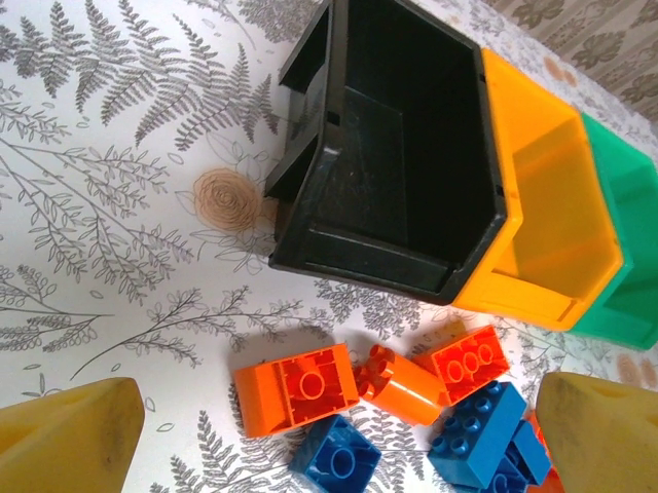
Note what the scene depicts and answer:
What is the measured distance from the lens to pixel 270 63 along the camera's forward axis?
0.282 m

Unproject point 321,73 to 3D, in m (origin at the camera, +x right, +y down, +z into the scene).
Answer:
(-0.006, -0.097, 0.224)

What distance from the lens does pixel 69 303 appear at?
0.173 meters

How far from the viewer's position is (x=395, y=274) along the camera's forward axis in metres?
0.227

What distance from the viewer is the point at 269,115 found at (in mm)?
266

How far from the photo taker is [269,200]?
24.3 centimetres

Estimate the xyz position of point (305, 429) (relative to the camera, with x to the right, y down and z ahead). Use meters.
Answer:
(-0.014, 0.095, 0.207)

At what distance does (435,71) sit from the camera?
0.293 metres

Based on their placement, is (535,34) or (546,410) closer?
(546,410)

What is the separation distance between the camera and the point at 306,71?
0.859 feet

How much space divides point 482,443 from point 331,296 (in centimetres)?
11.9

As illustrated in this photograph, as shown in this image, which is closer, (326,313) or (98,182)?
(98,182)

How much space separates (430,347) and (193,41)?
0.252 meters

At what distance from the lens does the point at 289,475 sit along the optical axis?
195mm

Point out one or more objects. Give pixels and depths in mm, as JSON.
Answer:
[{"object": "black bin", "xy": [401, 154], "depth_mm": 316}, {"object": "red-orange brick", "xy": [296, 390], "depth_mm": 191}]

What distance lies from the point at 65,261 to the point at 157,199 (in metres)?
0.052

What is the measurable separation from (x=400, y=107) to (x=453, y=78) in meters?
0.053

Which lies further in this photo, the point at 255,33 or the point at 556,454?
the point at 255,33
